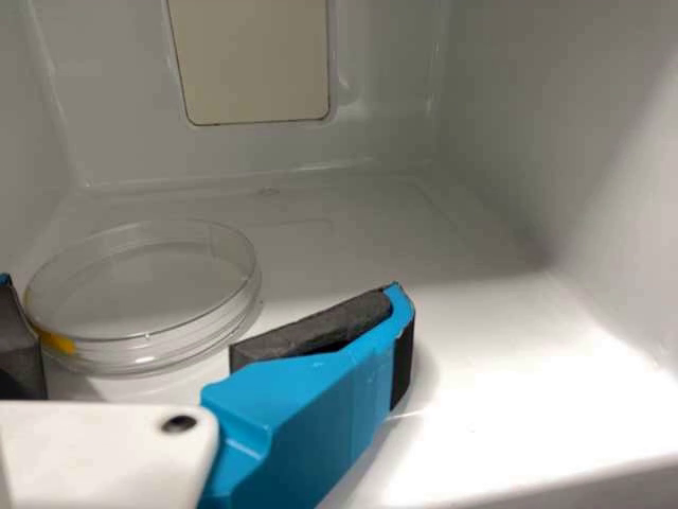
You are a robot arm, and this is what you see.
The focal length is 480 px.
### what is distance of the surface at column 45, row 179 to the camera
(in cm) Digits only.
27.2

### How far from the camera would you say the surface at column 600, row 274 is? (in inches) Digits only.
7.6

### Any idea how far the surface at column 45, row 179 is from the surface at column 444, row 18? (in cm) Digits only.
25.6

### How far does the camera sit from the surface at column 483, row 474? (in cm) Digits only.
13.1

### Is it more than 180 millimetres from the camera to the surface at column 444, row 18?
Yes

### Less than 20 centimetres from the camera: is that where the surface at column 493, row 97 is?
No

